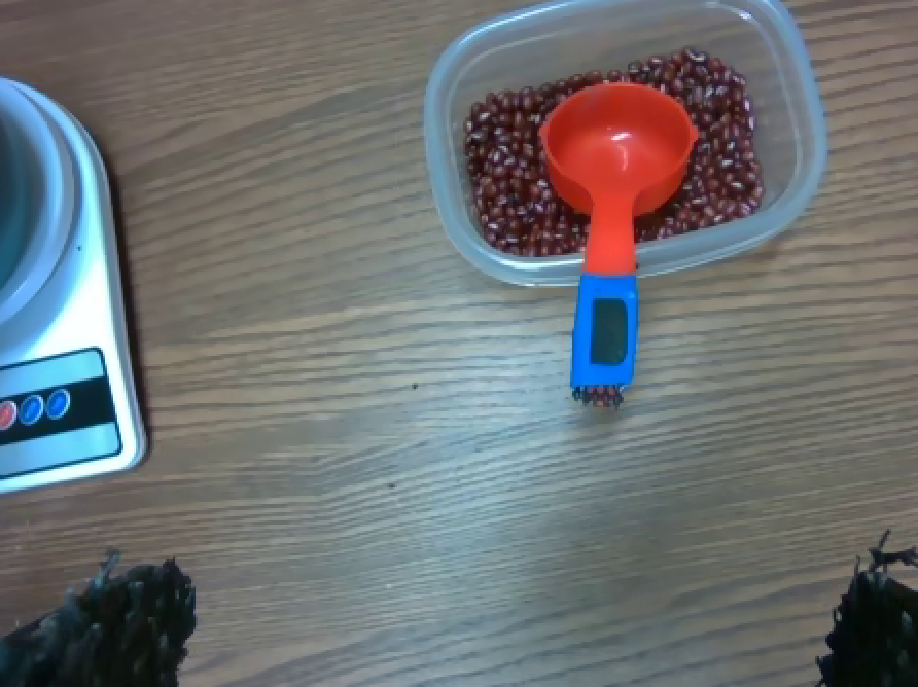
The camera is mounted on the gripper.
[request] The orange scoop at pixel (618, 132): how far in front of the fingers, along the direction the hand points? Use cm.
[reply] 26.2 cm
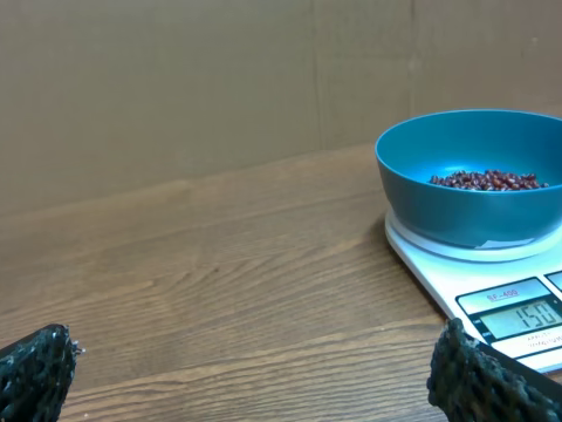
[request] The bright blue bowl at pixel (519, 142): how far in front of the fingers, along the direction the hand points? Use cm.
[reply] 28.1 cm
